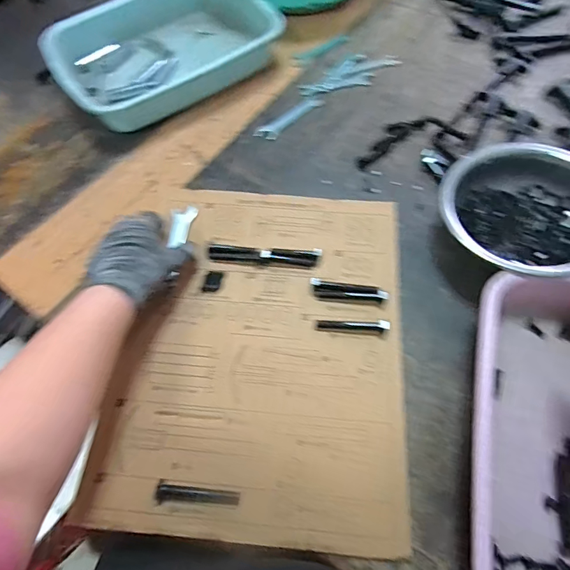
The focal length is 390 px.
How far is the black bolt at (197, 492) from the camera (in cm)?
35.1
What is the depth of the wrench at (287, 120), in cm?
57.1
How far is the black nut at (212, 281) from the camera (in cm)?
45.3
